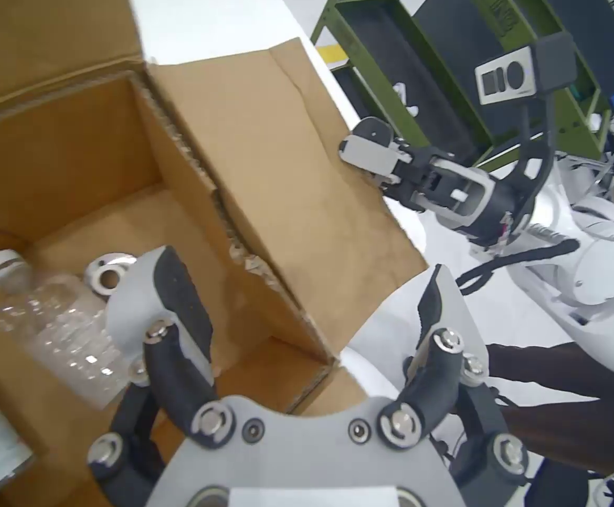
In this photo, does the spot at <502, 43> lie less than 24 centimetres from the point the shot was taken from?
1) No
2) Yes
1) No
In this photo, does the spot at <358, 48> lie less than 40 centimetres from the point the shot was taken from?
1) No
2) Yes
1) No
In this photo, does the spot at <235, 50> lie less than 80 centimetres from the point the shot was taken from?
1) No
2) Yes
2) Yes
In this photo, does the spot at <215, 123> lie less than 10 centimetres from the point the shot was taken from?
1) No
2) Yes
1) No
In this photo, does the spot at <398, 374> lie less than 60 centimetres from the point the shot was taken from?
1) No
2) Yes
1) No
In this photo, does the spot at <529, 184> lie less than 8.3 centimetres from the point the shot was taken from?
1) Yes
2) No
2) No
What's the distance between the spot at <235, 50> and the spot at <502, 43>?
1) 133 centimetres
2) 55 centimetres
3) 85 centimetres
2) 55 centimetres
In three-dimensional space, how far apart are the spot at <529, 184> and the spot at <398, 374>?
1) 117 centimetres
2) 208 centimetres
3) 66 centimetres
1) 117 centimetres
